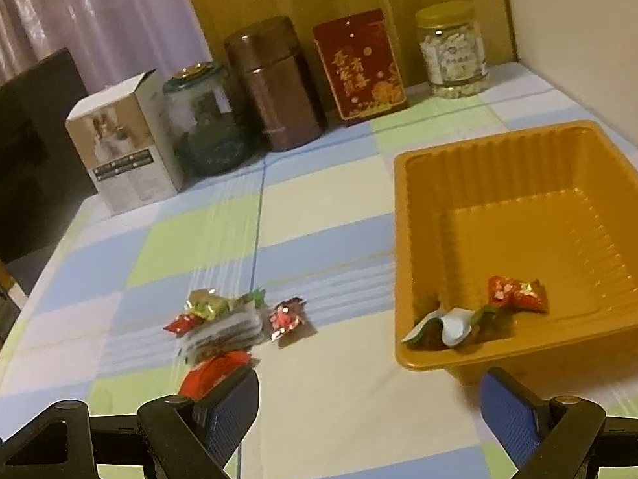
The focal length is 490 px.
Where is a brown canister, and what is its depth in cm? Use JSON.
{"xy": [264, 52], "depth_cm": 63.7}
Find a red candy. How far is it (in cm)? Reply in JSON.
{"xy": [509, 292], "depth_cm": 35.9}
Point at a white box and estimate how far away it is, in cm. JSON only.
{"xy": [117, 128], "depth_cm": 63.0}
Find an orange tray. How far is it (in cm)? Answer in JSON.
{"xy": [549, 204], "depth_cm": 45.8}
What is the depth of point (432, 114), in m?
0.688
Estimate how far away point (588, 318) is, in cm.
34.3
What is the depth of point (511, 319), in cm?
36.4
